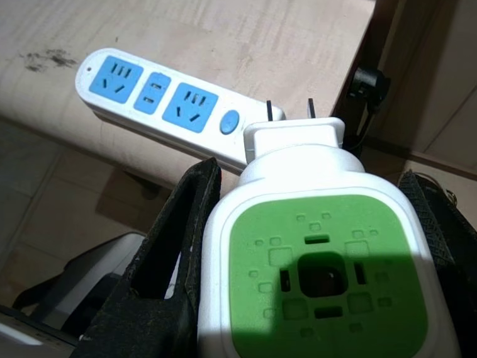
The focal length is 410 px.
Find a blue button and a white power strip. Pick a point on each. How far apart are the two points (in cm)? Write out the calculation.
Blue button: pixel (230, 120), depth ≈ 31.4 cm
White power strip: pixel (168, 104), depth ≈ 32.2 cm
Difference across the image ≈ 5.2 cm
Depth difference = 32.2 − 31.4 = 0.8 cm
Straight-line distance = √(difference across the image² + depth difference²) = √(5.2² + 0.8²) = 5.3 cm
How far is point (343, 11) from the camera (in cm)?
36.8
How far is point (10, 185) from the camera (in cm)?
116.5
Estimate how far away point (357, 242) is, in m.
0.087
